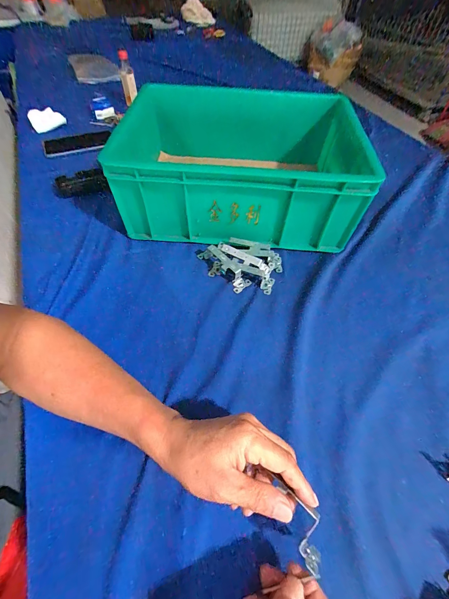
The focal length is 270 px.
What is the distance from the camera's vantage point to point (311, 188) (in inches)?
15.01

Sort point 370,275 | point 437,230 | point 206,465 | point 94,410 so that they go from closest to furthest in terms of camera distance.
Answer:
point 206,465
point 94,410
point 370,275
point 437,230

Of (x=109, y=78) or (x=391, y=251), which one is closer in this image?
(x=391, y=251)

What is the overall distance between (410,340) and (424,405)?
0.305ft

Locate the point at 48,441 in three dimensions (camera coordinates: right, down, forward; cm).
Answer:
(-25.0, 20.1, 38.1)

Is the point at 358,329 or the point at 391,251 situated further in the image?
the point at 391,251

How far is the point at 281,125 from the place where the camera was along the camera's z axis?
590 mm

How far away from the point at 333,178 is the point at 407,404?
1.004ft

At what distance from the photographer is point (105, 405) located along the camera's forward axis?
27.5 centimetres

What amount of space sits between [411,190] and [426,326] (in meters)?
0.34

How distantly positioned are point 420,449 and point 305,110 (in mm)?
617

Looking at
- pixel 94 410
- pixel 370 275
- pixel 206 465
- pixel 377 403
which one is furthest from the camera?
pixel 370 275

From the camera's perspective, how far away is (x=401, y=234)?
0.51 m

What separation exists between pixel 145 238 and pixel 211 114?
31.9 cm

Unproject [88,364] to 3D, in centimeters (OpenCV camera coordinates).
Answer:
(-14.8, 7.1, 29.4)

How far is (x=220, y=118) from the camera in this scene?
57.7 cm

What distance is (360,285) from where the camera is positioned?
0.44m

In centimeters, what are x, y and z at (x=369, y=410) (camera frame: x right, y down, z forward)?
(17.5, 13.4, 32.5)

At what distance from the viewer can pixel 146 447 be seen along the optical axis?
0.26 meters

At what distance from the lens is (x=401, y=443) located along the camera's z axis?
12.04 inches

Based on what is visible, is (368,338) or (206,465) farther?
(368,338)

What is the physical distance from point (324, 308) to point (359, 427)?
171 millimetres

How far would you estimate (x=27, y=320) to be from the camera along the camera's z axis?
0.30m
